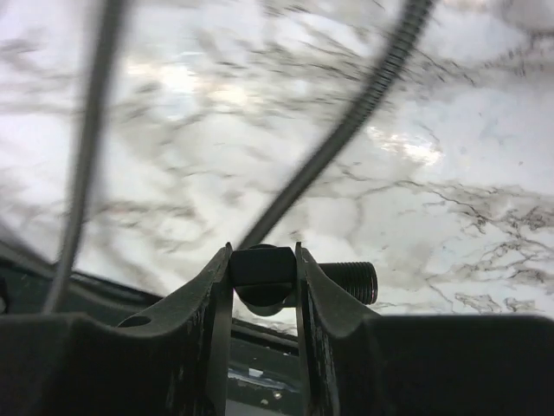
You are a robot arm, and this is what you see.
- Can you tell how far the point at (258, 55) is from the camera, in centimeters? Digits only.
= 20
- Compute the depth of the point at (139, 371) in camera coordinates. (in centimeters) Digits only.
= 5
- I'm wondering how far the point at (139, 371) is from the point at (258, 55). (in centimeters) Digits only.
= 19
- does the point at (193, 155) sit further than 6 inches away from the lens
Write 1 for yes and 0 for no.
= 1
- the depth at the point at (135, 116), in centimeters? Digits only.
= 24
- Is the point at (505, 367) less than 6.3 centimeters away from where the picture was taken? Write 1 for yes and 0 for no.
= 1
